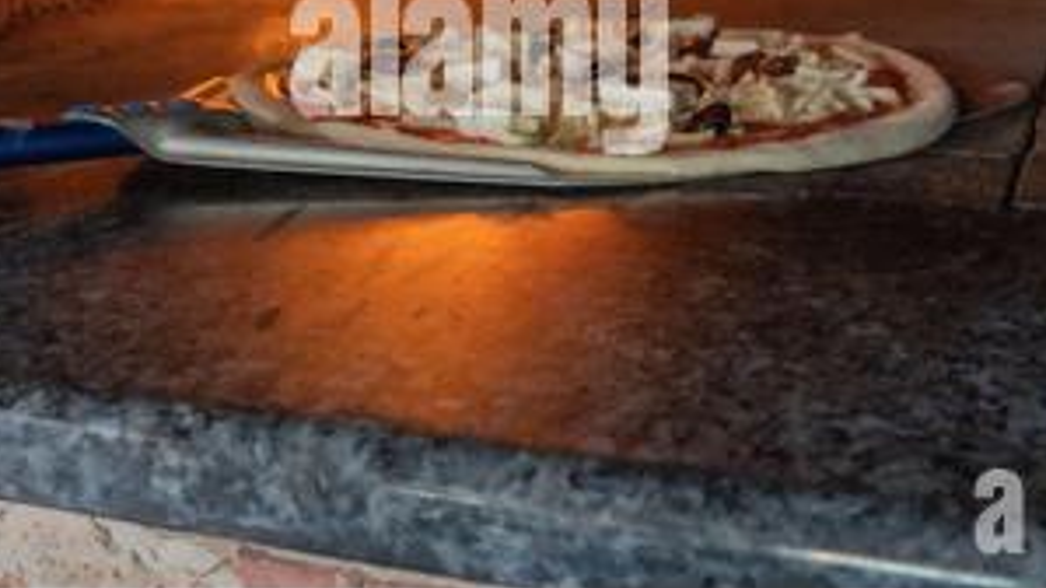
Q: As seen in the photo, which lies farther from the camera: the pizza or pixel (x=85, y=407)? Format: JSON
A: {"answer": "pizza"}
Q: What distance separates pixel (x=764, y=369) from the camera, in cm? No need to be exact. Format: JSON
A: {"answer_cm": 84}
Q: the depth at the pizza crust, in cm? No need to be exact. Format: JSON
A: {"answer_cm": 99}
Q: Checking: how far is pixel (x=767, y=316) from my camera right now, in cm? No need to be exact. Format: JSON
A: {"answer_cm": 88}
Q: How far off is pixel (x=627, y=439) from whoever took this picture, in cm? No need to be exact. Format: JSON
A: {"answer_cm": 80}
